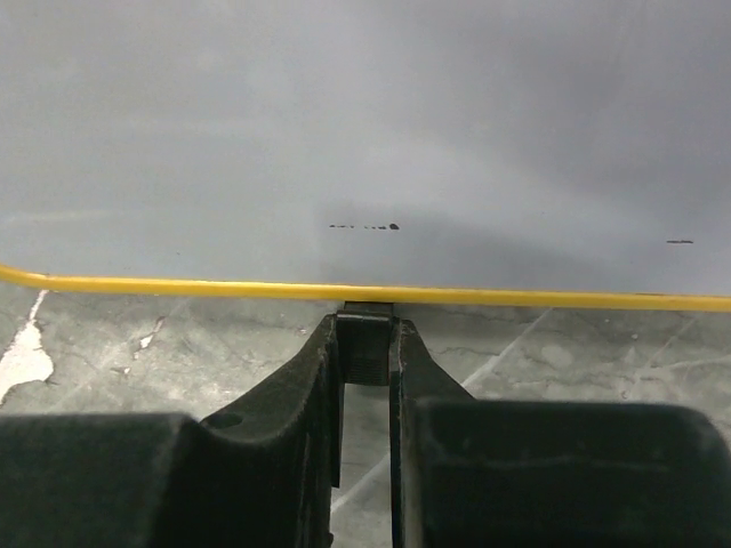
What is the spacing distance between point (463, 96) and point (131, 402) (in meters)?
0.135

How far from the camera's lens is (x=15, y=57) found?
90mm

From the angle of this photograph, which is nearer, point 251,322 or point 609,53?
point 609,53

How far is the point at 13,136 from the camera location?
0.101 metres

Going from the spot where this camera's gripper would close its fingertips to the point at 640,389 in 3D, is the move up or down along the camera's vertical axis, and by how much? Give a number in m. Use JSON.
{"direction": "down", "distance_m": 0.019}

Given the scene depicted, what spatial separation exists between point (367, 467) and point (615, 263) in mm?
96

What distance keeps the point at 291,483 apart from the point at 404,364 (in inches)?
1.64

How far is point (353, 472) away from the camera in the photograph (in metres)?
0.156

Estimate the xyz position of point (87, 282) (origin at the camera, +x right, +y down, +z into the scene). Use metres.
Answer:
(-0.073, 0.002, 0.134)

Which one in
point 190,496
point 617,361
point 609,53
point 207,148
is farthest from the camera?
point 617,361

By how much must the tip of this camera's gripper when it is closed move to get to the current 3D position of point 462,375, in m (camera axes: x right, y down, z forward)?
(0.028, 0.014, 0.004)

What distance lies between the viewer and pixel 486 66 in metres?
0.081

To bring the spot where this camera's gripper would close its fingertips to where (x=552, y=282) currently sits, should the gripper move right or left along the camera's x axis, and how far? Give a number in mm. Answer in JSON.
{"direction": "right", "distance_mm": 43}

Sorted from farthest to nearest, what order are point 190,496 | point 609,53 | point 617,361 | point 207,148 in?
point 617,361 > point 207,148 > point 609,53 > point 190,496

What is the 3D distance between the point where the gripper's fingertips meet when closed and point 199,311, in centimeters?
5.4

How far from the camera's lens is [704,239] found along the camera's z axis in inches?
4.05

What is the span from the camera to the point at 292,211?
11.0 cm

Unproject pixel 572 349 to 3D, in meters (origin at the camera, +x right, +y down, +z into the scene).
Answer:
(0.065, 0.024, 0.152)

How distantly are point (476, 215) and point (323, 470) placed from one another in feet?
0.203

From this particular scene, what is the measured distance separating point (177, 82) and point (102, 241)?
0.168 ft

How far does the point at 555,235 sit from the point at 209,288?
85 millimetres

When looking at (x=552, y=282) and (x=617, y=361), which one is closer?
(x=552, y=282)

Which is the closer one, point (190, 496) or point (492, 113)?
point (190, 496)

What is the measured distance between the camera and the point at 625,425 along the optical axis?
3.3cm

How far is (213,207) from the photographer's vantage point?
4.35 inches

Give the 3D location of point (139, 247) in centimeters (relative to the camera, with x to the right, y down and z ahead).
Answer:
(-5.4, -0.6, 12.2)

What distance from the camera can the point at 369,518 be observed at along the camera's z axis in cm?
15.6
